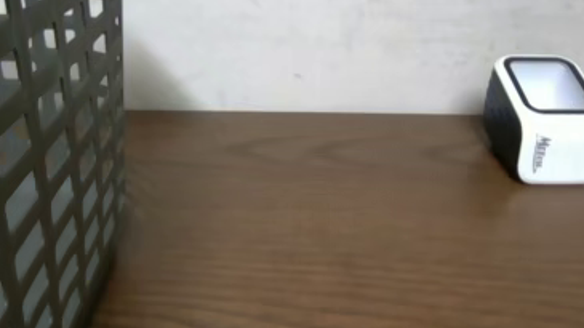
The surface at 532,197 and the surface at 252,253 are 25.9 centimeters apart.
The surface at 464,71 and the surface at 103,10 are 44.3 centimeters apart.
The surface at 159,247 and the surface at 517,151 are 33.0 centimeters apart.
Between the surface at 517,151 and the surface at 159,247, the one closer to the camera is the surface at 159,247.
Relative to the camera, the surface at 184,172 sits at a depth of 48.8 centimeters.
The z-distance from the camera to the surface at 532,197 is 47.0 centimeters.
